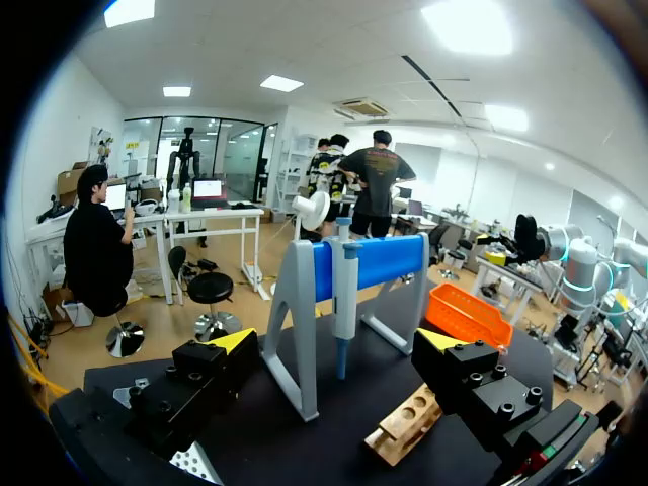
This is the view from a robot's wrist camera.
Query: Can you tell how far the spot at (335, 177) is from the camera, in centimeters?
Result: It's about 236.6 centimeters away.
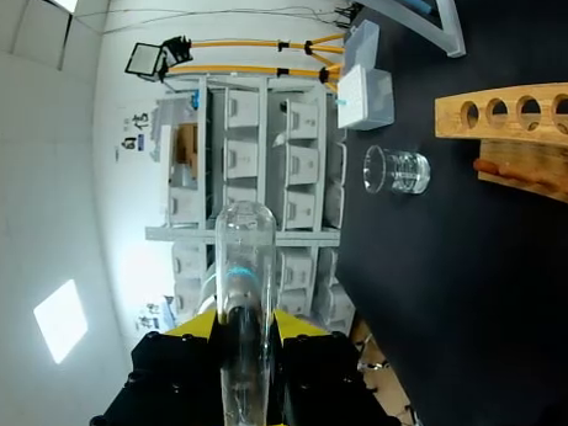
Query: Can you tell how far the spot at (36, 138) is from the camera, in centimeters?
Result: It's about 120.8 centimeters away.
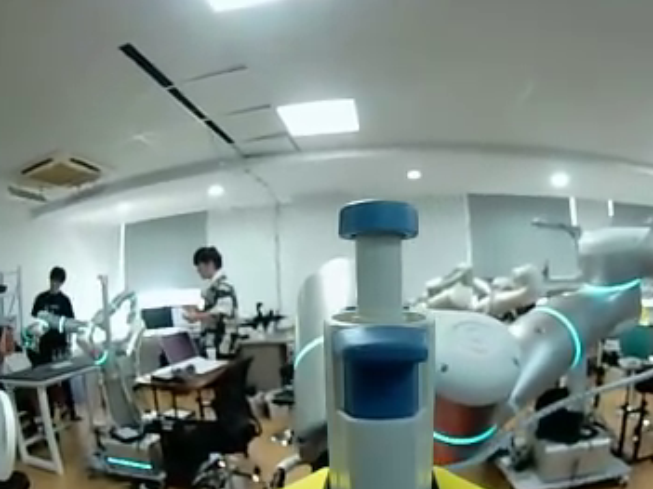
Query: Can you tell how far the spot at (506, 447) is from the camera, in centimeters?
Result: It's about 213.8 centimeters away.
